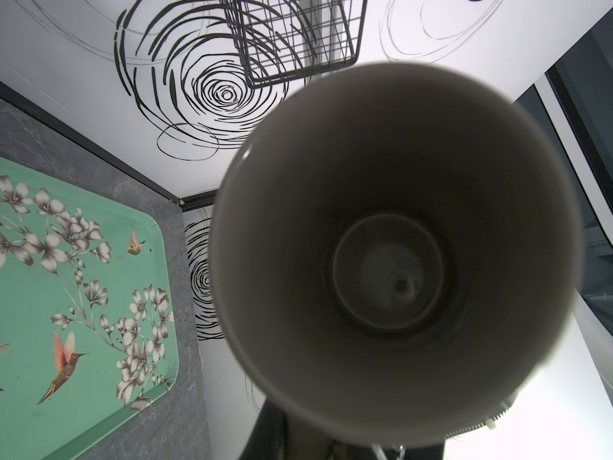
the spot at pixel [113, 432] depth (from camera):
0.35 m.
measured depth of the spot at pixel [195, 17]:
0.33 m.
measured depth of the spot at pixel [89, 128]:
0.44 m.
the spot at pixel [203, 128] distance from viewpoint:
0.52 m.
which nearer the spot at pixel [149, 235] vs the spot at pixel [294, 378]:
The spot at pixel [294, 378].
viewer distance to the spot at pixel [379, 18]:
0.38 m.
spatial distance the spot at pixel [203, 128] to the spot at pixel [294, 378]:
0.54 m.
